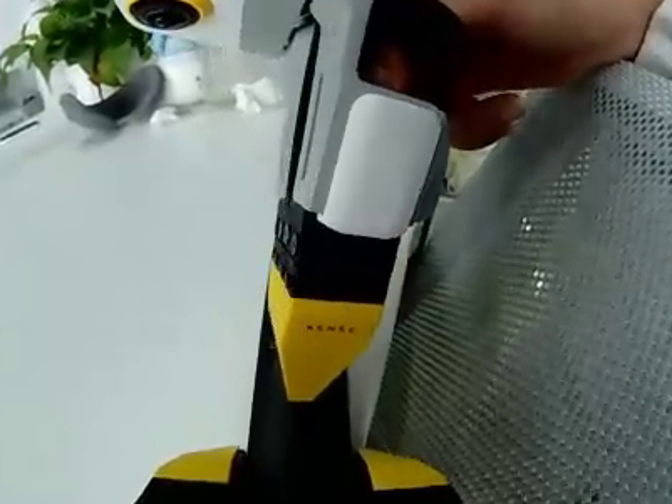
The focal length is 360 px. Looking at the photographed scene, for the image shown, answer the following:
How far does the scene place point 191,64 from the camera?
487mm

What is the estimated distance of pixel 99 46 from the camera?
403mm

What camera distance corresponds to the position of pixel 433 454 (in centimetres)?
12.5

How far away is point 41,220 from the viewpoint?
24.8 centimetres

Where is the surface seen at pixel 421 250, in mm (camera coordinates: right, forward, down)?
(54, 218, -1)

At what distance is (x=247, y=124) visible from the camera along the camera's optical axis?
0.433 metres

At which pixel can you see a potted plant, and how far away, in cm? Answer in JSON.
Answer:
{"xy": [86, 30], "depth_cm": 37.4}

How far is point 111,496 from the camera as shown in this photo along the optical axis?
0.092 meters

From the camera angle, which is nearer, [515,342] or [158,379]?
[515,342]

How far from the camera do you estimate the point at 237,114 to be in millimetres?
469

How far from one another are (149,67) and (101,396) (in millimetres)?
542

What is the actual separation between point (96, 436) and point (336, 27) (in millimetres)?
170

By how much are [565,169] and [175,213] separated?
0.837ft

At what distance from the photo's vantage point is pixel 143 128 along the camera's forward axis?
0.447m

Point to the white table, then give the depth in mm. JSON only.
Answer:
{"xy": [20, 344], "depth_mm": 141}

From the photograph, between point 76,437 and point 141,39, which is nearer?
point 76,437

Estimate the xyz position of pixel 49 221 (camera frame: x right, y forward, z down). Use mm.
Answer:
(-260, 245, -33)

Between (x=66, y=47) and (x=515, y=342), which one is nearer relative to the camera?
(x=515, y=342)

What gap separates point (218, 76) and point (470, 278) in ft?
1.556
